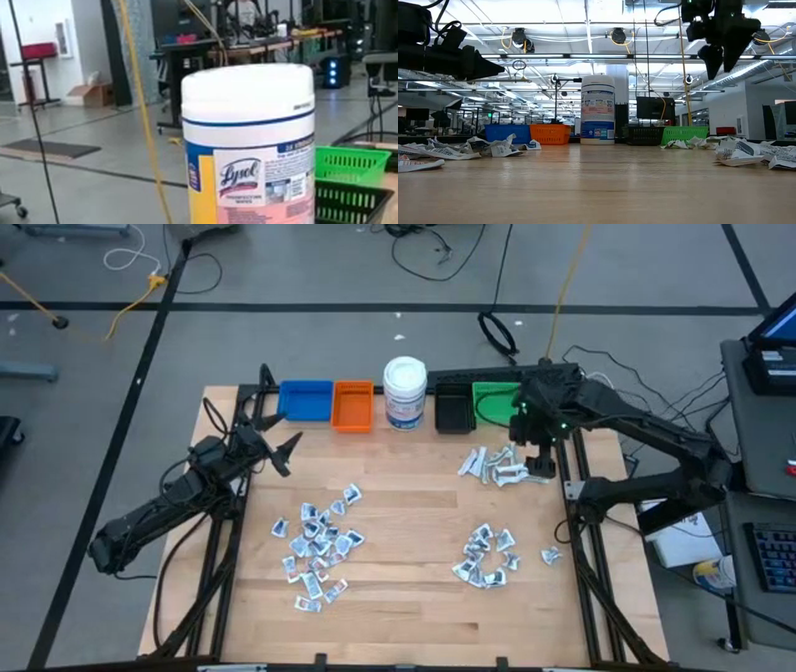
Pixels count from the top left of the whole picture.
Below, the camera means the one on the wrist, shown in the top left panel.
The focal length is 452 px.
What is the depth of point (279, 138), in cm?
32.5
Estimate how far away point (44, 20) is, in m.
5.765
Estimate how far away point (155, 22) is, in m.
4.727
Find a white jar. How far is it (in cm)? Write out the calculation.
Pixel: (246, 184)
Opposite edges: (190, 194), (314, 194)
Span in pixels = 314 - 190 = 124 px
True span ≈ 10.0 cm
Distance from the camera = focal length × true span / span in pixels = 452 × 10.0 / 124 = 36.5 cm
